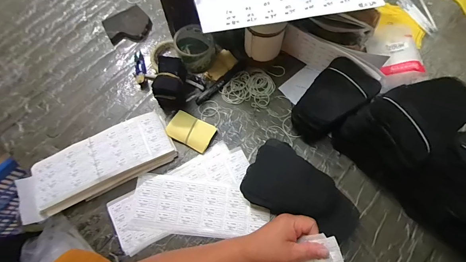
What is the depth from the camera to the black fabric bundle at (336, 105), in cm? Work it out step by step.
Edges: (297, 134), (363, 69)
True size across the line of sight: about 18.5 cm
Size in the image = sqrt((363 - 297)^2 + (134 - 69)^2) = 93 px
Focal length: about 260 px
Depth = focal length * true size / size in the image = 260 * 18.5 / 93 = 51.7 cm
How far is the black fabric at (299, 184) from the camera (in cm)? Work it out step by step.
Edges: (247, 167), (359, 219)
True size across the line of sight: about 22.6 cm
Size in the image = sqrt((359 - 247)^2 + (219 - 167)^2) = 123 px
Depth = focal length * true size / size in the image = 260 * 22.6 / 123 = 47.8 cm
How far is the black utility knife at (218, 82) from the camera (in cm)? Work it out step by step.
Edges: (196, 104), (246, 60)
True size across the line of sight: about 14.8 cm
Size in the image = sqrt((246 - 196)^2 + (104 - 60)^2) = 67 px
Depth = focal length * true size / size in the image = 260 * 14.8 / 67 = 57.4 cm
